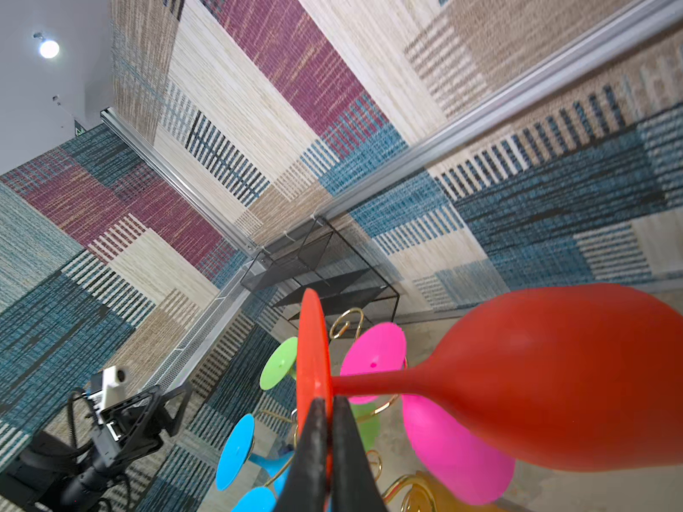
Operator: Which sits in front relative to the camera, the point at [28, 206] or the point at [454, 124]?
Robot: point at [454, 124]
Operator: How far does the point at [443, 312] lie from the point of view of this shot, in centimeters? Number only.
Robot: 75.7
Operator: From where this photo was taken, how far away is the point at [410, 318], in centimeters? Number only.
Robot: 82.9
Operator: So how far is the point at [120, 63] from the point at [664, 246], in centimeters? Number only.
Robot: 108.6
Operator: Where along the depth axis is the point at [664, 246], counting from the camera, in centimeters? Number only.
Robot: 46.5
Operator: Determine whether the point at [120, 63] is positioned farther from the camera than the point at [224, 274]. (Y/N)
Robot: N.
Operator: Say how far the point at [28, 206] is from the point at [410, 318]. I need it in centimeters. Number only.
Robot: 98.3
